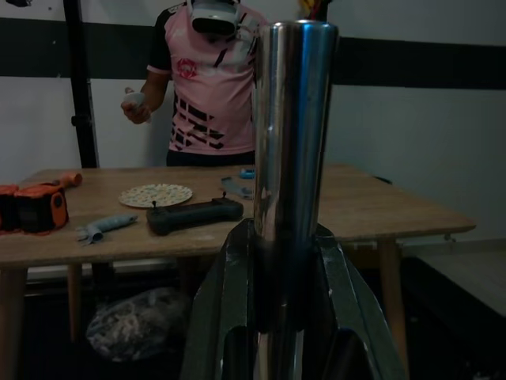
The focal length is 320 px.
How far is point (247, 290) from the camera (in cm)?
6.7
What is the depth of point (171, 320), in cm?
111.7
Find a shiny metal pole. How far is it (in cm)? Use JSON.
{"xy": [296, 53], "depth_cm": 6.6}
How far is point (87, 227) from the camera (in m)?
0.556
